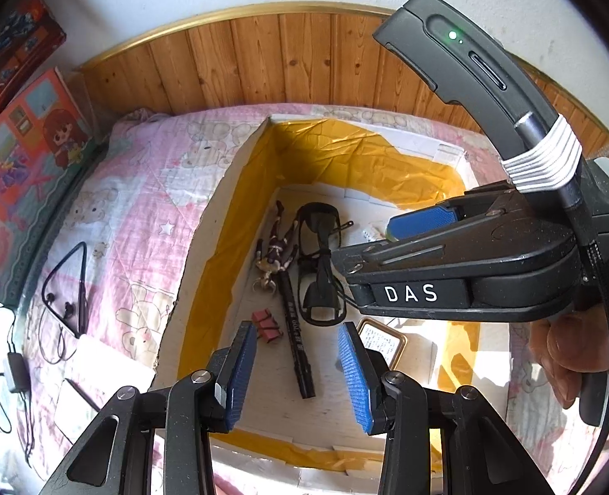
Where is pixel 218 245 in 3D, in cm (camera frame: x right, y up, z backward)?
(-7.2, 0.2, -20.7)

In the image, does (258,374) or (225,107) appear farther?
(225,107)

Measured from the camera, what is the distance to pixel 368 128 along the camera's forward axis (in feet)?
0.788

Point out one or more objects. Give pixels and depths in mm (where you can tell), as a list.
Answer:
- black body marked DAS (457,273)
- black pen (297,344): 230 mm

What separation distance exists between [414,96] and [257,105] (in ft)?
1.055

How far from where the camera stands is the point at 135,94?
1.390ft

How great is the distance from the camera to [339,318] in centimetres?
23.8

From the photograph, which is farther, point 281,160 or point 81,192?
point 81,192

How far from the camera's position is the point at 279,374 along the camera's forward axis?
8.85 inches

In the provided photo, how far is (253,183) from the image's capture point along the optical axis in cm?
25.8

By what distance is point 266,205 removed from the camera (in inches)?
12.04

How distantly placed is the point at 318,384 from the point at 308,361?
2.5cm

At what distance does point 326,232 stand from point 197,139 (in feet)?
1.046

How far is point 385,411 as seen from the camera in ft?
0.210

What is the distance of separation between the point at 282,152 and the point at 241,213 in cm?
9.9

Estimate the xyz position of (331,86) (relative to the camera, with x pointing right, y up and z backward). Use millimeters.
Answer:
(55, 322, -437)

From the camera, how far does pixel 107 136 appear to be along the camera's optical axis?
45.0 cm
